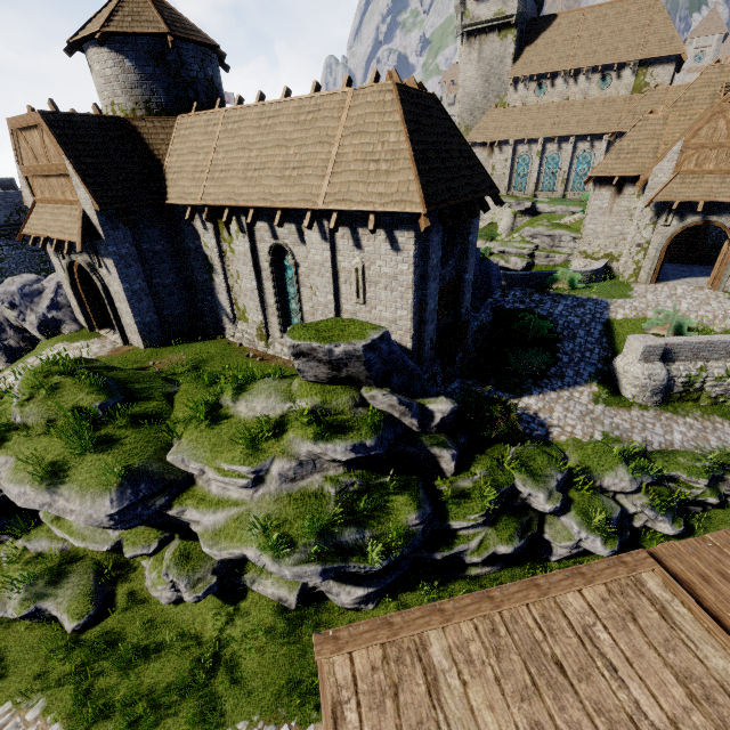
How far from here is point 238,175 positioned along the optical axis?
43.4 feet

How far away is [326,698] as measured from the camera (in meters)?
4.22

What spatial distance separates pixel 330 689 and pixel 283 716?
6216 millimetres

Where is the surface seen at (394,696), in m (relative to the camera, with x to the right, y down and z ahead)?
(0.34, 3.88, 4.27)

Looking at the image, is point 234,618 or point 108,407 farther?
point 108,407

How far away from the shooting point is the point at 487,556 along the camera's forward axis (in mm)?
10289

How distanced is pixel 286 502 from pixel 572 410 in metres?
12.1

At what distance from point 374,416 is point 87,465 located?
7651 millimetres

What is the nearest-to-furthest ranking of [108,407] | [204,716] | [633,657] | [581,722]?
[581,722]
[633,657]
[204,716]
[108,407]

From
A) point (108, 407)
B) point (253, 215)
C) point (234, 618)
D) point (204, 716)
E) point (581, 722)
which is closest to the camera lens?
point (581, 722)

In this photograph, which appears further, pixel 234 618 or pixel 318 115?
pixel 318 115

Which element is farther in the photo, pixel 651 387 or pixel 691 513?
pixel 651 387

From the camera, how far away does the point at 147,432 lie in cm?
1053

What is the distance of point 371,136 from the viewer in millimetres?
10680

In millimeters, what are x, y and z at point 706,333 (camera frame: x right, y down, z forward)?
(16540, -1519, 17672)

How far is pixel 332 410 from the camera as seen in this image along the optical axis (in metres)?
10.1

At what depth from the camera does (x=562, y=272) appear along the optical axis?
72.4ft

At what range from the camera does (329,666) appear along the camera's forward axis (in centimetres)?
452

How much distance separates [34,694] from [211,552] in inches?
209

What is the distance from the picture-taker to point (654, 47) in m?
34.2

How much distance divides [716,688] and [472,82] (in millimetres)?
54127

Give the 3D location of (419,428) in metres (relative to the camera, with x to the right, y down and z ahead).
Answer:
(1.61, 1.88, 10.84)

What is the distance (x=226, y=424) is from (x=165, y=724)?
22.4 feet
